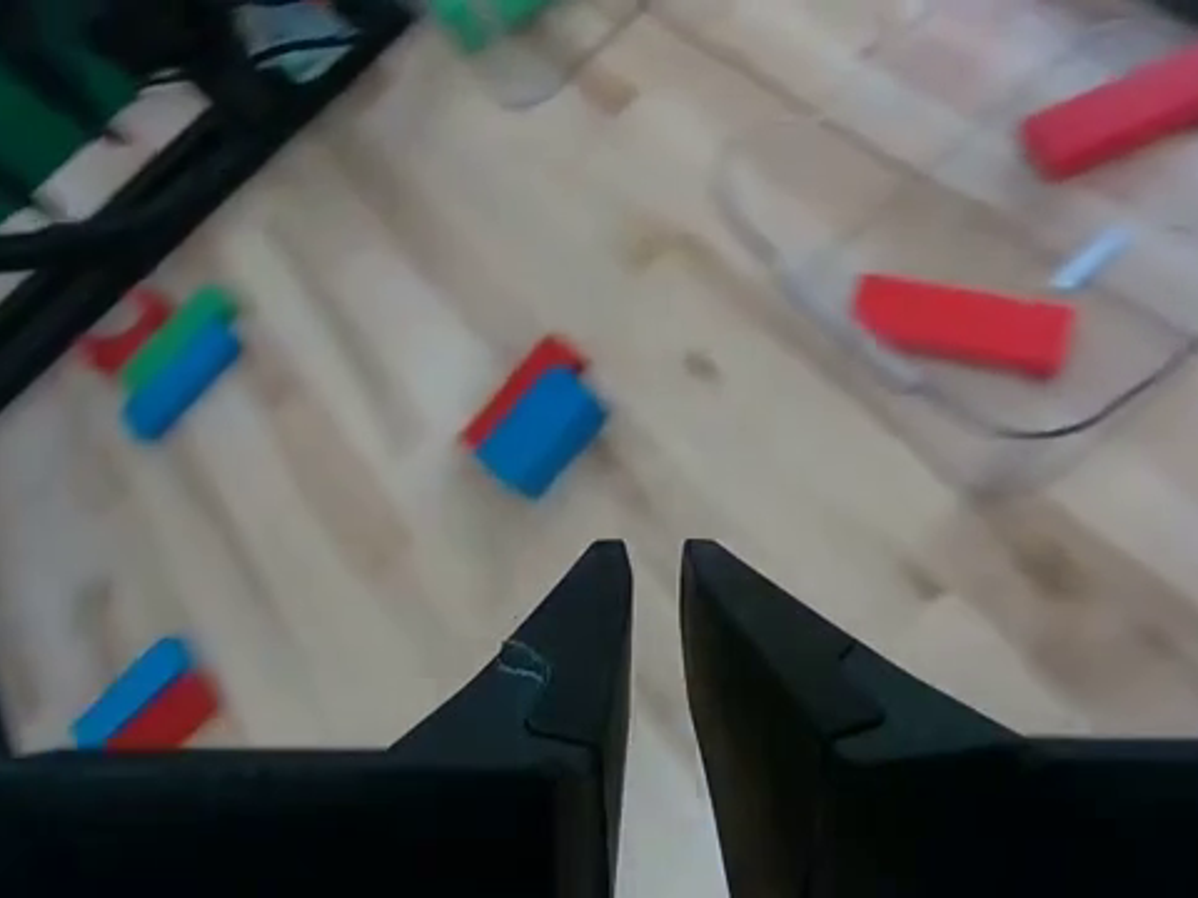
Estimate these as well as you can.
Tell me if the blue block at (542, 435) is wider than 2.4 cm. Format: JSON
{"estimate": true}
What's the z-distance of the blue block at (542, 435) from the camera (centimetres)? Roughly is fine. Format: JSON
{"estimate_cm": 39}
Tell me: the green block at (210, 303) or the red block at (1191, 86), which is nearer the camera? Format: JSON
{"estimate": "red block"}
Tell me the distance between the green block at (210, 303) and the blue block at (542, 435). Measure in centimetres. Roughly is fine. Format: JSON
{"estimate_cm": 29}
